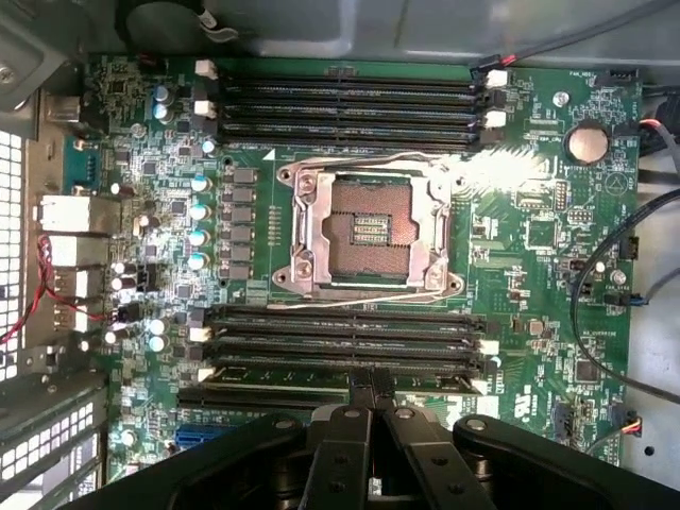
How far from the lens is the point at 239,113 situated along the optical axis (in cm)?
22.2

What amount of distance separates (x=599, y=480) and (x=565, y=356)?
164 mm

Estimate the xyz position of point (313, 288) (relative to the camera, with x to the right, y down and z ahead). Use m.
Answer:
(-0.014, 0.015, 0.225)

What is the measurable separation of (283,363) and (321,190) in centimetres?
9.5

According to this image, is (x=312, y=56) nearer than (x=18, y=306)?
No

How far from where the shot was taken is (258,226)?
22.6 cm

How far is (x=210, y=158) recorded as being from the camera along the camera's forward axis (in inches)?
8.93

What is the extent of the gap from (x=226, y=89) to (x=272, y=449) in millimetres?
189

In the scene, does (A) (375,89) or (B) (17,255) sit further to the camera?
(A) (375,89)

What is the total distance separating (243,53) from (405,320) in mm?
167

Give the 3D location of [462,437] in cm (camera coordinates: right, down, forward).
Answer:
(3.0, 4.3, 10.0)

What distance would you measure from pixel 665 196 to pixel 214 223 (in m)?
0.220

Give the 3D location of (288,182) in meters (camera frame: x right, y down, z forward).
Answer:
(-0.027, -0.042, 0.224)

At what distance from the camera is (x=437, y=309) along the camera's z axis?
0.737ft

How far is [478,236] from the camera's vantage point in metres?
0.223

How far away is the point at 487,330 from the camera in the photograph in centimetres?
22.1

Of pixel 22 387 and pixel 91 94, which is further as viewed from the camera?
pixel 91 94

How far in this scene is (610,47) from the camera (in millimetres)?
199

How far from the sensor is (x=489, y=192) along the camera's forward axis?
0.223 m

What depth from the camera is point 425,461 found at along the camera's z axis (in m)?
0.084

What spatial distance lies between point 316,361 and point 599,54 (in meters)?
0.213
